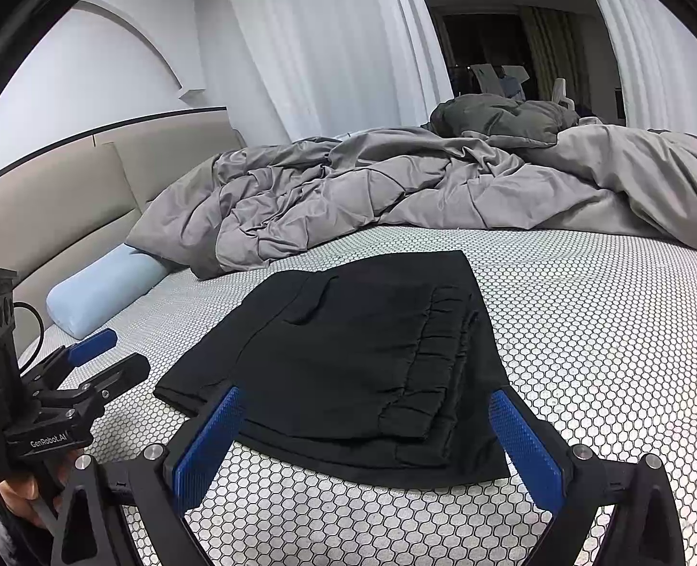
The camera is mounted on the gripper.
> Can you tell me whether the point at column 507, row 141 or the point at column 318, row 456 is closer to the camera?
point at column 318, row 456
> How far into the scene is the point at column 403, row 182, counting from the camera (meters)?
0.557
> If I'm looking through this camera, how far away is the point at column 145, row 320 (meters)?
0.486
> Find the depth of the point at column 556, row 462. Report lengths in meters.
0.053
